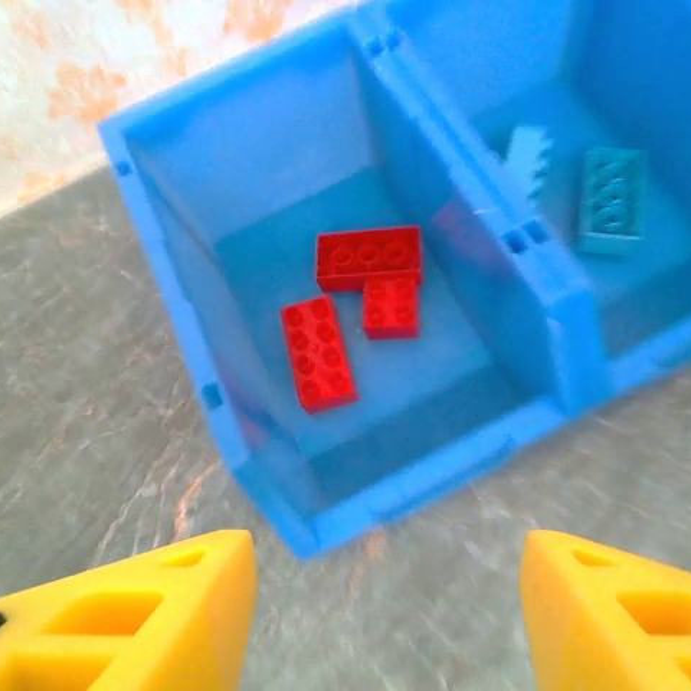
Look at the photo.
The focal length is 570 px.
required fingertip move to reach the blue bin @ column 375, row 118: 0.8cm to the left, 4.8cm up and 29.2cm forward.
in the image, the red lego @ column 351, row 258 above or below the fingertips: Above.
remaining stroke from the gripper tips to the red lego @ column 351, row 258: 26.6cm.
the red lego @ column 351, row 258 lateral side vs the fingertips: Left.
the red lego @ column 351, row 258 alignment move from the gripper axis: 2.2cm to the left and 3.0cm down.
